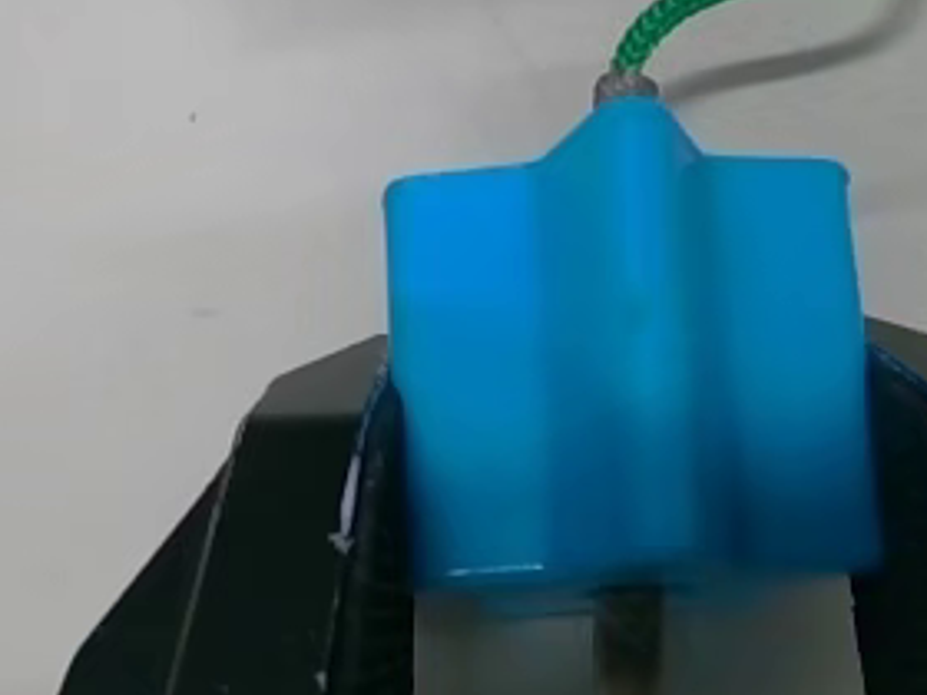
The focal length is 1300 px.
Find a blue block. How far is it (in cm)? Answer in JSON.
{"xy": [630, 372], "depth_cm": 7.7}
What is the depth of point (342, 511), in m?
0.070
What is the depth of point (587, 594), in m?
0.083
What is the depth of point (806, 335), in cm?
8.3
